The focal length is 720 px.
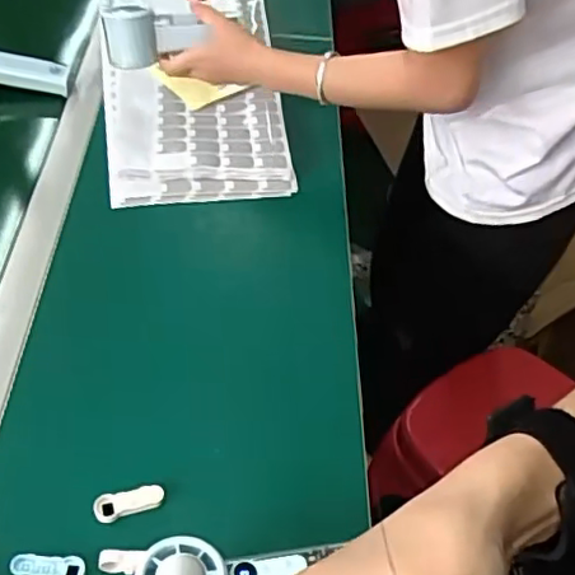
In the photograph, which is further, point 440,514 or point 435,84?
point 435,84

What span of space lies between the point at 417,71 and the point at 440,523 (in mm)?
590

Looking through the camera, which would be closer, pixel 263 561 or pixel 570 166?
pixel 263 561

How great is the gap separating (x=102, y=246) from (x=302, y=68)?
0.286 m

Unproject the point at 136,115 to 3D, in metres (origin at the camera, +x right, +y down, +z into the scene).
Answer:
(-0.179, -0.203, 0.869)

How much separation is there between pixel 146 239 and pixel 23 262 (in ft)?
0.428

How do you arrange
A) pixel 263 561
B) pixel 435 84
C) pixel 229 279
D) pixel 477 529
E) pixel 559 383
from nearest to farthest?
pixel 477 529 → pixel 263 561 → pixel 435 84 → pixel 229 279 → pixel 559 383

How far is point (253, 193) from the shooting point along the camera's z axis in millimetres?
806

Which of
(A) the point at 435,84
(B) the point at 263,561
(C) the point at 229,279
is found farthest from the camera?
(C) the point at 229,279

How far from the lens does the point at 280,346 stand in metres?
0.845

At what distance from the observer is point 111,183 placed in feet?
2.599

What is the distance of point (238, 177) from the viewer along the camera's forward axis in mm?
809

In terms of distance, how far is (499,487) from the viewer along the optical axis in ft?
0.798

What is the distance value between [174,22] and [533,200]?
46.2 cm

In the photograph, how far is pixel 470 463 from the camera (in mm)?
258

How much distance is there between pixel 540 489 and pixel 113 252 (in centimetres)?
59.8

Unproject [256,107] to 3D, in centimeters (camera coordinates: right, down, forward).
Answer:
(-3.8, -21.8, 89.4)

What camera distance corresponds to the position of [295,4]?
1033 millimetres

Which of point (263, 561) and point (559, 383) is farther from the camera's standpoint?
point (559, 383)

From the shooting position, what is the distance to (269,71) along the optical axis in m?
0.809

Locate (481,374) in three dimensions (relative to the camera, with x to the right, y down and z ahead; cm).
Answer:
(27.2, 12.3, 100.7)

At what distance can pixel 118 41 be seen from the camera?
827 millimetres

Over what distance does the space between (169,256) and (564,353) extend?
0.843 metres
